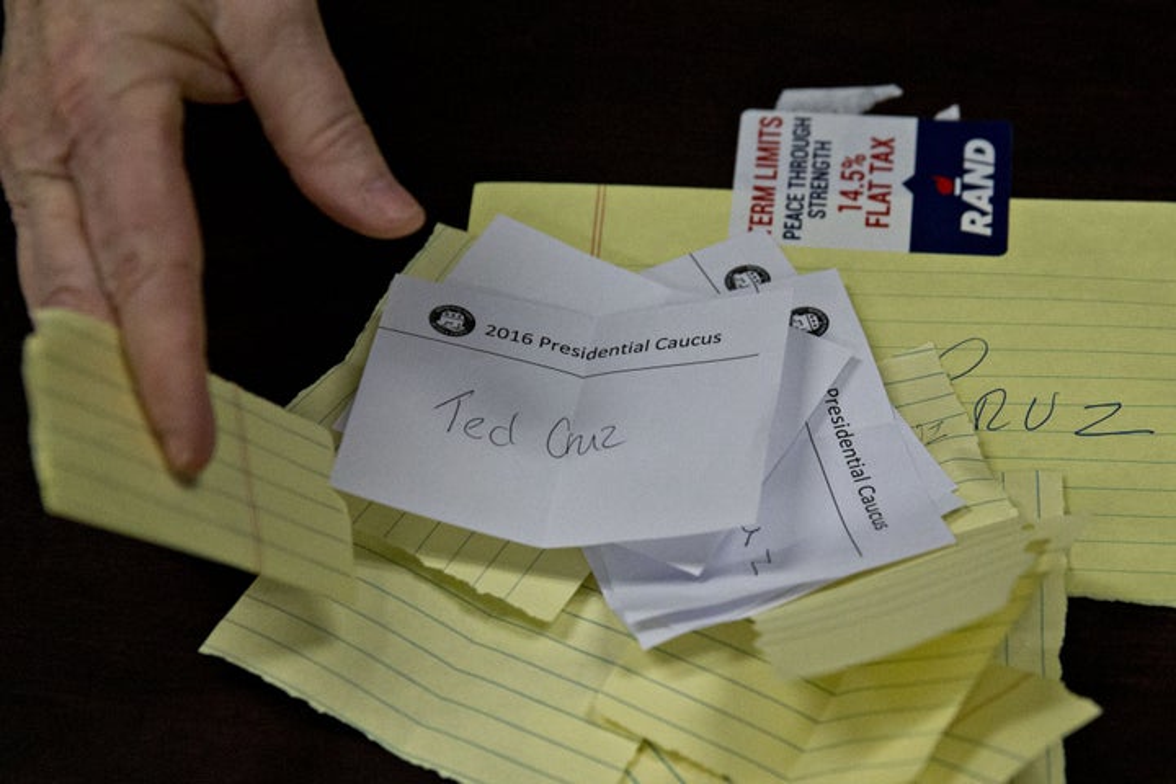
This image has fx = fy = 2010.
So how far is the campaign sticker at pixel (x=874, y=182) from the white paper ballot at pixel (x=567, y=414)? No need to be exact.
About 13 centimeters.

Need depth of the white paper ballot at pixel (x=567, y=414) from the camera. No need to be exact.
About 54 centimeters.

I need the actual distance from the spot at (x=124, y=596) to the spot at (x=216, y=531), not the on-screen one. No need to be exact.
About 8 centimeters.

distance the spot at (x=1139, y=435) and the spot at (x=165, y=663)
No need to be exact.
About 26 centimeters.

